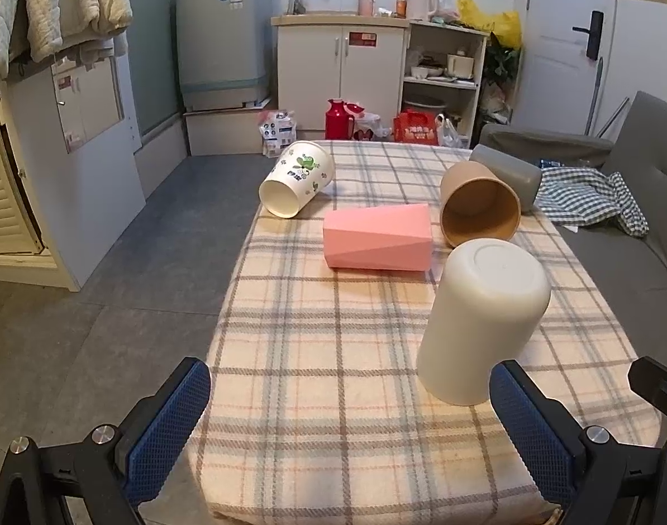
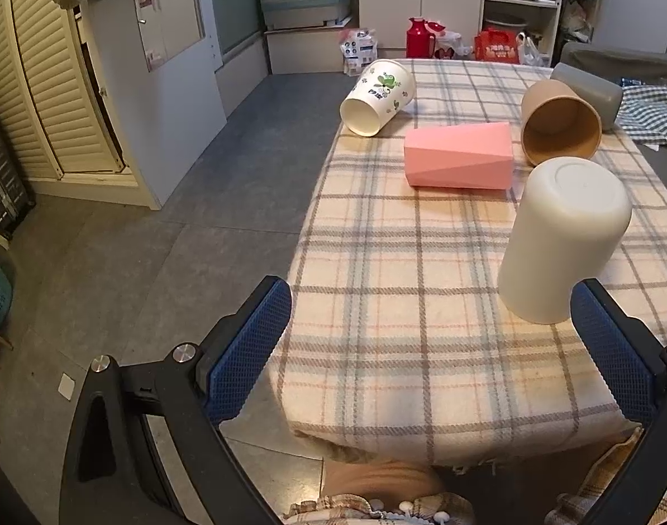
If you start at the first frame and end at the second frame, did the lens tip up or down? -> down
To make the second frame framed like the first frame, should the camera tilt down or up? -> up
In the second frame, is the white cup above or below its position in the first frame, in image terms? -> above
